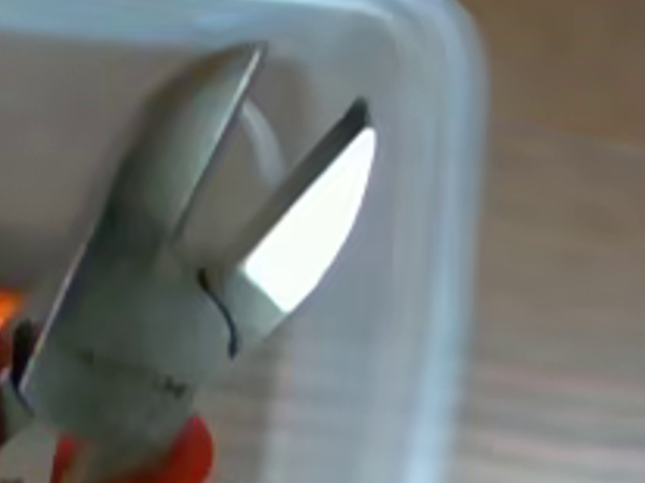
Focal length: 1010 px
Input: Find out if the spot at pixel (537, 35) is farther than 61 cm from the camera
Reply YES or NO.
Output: NO.
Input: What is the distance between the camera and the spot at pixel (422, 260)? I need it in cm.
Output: 20.3 cm.
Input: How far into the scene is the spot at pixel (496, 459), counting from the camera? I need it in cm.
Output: 31.0 cm.
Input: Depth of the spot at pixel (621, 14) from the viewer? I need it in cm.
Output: 29.7 cm.
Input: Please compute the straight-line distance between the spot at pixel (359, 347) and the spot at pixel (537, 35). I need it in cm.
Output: 9.7 cm.
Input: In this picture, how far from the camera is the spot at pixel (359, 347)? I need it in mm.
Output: 298 mm.
